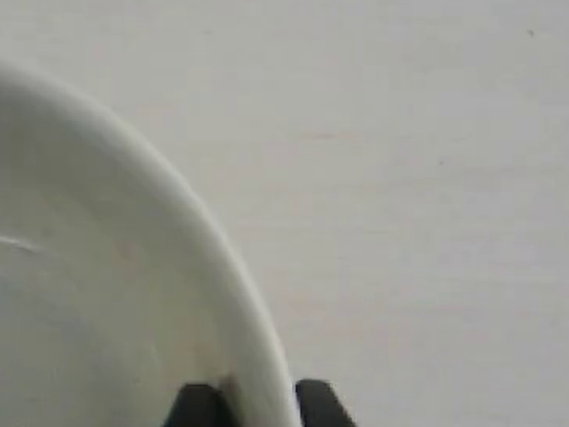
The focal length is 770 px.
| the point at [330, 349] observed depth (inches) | 6 |
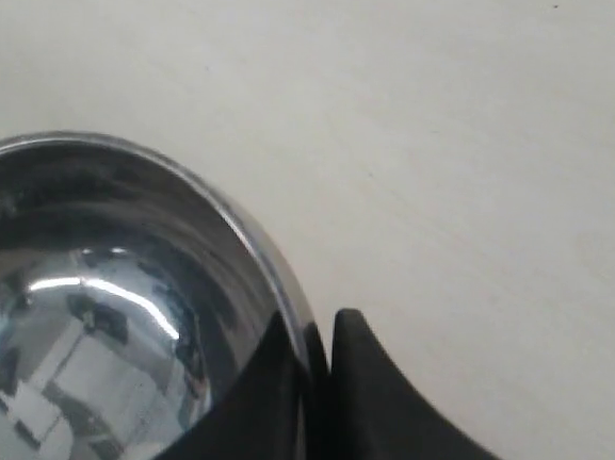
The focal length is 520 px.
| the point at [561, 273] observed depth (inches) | 6 |
